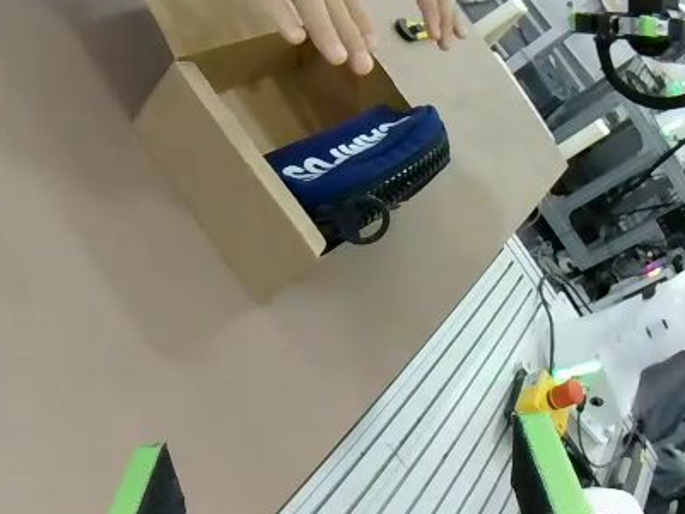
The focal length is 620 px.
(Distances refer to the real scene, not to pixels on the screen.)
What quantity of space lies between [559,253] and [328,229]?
2.481 m

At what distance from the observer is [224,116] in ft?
1.419

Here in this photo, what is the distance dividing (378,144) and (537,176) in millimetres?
497

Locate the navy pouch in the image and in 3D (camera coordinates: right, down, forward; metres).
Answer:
[357, 164], at (0.012, -0.072, 0.478)

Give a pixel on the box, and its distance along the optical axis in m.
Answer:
[212, 183], 0.458 m

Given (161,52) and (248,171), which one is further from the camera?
(161,52)

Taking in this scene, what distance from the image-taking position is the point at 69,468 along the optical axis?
0.341 m

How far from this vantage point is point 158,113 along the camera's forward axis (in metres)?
0.456

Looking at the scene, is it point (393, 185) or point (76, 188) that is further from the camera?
point (393, 185)

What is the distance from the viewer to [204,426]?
1.367 ft

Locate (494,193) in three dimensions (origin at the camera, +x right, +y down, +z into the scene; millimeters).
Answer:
(204, -85, 810)

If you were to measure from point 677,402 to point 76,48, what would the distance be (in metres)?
2.639

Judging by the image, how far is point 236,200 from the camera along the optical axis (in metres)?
0.452

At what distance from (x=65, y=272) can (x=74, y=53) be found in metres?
0.200

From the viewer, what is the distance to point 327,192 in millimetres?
455

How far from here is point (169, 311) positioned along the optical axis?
437 mm

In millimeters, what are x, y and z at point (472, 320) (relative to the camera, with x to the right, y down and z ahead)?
(188, 91, 880)

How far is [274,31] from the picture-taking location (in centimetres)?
51.3

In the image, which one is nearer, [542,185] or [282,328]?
[282,328]
